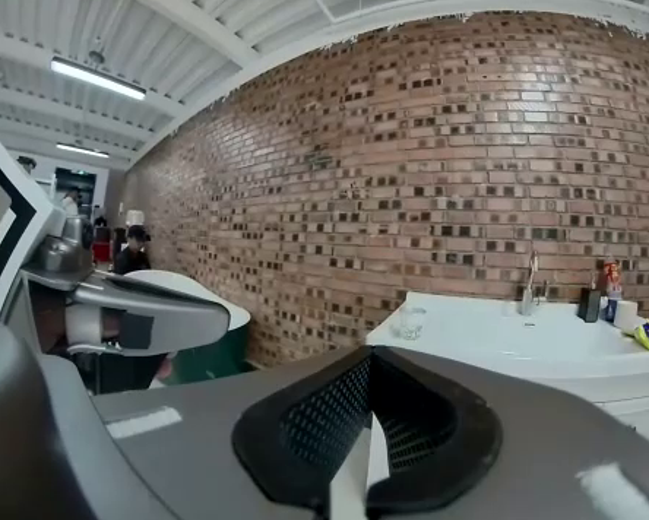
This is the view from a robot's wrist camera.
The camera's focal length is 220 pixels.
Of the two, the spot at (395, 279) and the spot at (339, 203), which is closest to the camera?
the spot at (395, 279)
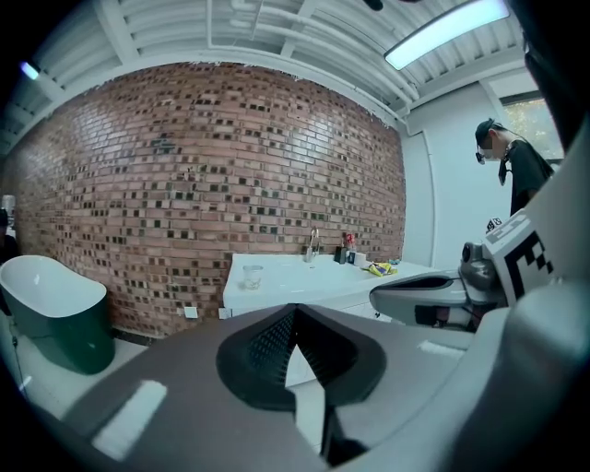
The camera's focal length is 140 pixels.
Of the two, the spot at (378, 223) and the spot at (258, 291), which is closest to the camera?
the spot at (258, 291)
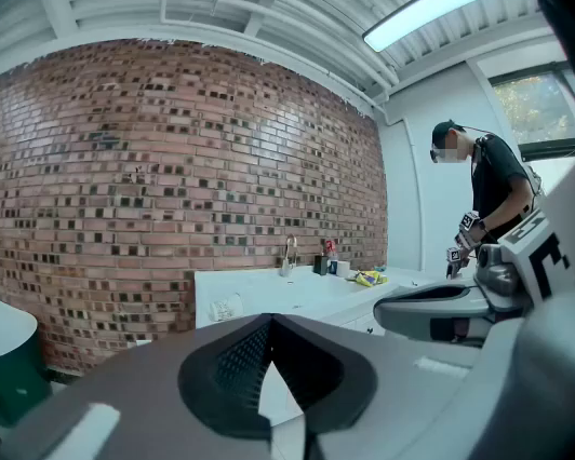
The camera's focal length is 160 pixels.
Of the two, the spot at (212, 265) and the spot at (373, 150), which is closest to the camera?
the spot at (212, 265)
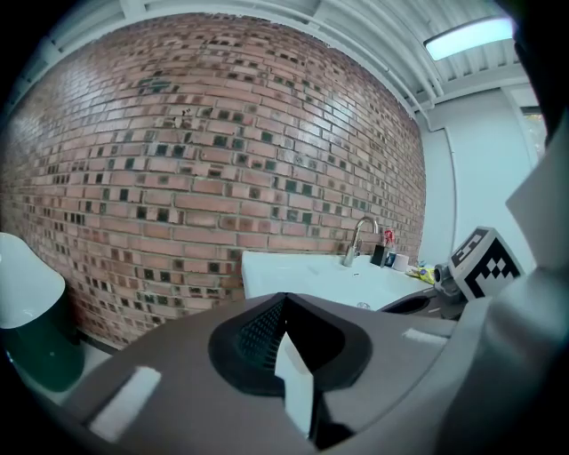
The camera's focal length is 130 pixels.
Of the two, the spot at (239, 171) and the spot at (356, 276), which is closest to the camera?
the spot at (239, 171)
